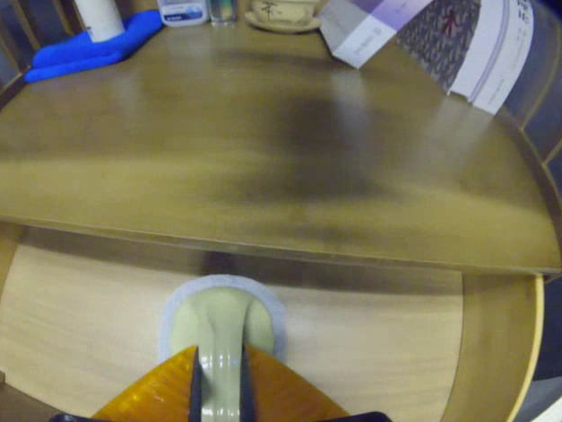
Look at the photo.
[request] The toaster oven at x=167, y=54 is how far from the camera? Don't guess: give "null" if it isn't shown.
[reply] null
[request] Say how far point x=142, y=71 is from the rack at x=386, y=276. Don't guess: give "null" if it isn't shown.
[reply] null
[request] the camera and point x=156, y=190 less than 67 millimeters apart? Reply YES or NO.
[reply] NO
